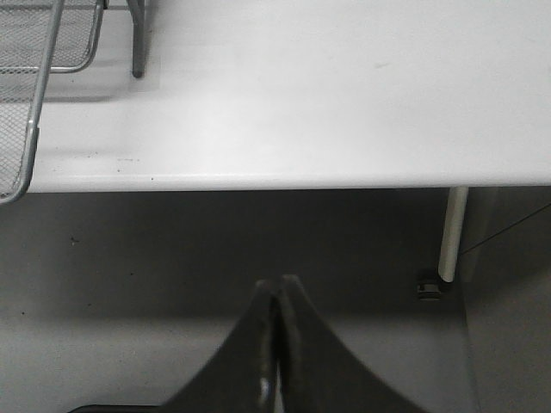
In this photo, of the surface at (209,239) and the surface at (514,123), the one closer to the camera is the surface at (514,123).
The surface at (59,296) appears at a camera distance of 43 inches.
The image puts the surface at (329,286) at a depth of 42 inches.
